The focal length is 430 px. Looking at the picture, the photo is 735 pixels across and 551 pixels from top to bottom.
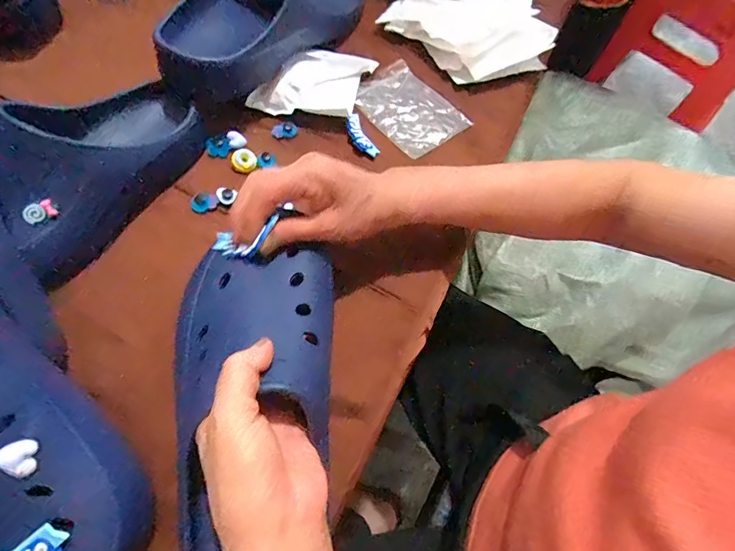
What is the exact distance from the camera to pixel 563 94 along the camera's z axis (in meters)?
0.95

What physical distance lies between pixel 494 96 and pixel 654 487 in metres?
0.41

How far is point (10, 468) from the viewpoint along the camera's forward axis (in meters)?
0.23

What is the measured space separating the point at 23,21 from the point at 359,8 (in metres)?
0.37

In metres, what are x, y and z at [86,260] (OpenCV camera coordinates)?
(-0.246, -0.013, 0.373)

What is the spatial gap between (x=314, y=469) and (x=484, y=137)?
0.38 m

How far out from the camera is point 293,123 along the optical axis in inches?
17.75

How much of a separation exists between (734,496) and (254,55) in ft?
1.65

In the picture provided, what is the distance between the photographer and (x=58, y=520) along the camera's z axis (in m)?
0.25

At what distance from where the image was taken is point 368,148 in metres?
0.45

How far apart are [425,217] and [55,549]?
323mm

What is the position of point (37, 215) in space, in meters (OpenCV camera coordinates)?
(-0.261, -0.047, 0.336)

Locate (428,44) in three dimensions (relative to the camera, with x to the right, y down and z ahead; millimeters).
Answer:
(72, -273, 502)

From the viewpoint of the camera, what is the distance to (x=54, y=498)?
0.25 metres

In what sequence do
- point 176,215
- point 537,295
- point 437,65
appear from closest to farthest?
1. point 176,215
2. point 437,65
3. point 537,295

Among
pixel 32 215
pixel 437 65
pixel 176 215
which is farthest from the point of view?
pixel 437 65

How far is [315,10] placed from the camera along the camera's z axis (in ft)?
1.48

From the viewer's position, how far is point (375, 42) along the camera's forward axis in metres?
0.51

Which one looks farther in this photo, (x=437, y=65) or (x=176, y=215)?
(x=437, y=65)

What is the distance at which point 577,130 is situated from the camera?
97.5 centimetres

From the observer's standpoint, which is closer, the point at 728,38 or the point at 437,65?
the point at 437,65

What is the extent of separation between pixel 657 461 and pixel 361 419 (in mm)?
198

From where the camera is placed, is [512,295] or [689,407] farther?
[512,295]
